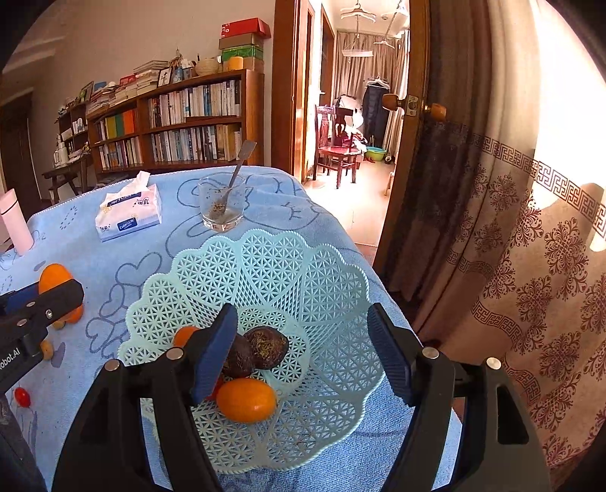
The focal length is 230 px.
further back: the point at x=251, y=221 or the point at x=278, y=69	point at x=278, y=69
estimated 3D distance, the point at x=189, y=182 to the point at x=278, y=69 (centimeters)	104.8
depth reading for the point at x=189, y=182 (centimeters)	45.1
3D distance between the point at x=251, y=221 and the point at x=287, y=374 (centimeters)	24.6
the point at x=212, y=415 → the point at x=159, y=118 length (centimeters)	164.2
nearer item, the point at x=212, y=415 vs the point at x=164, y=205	point at x=212, y=415
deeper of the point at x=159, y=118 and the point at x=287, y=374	point at x=159, y=118
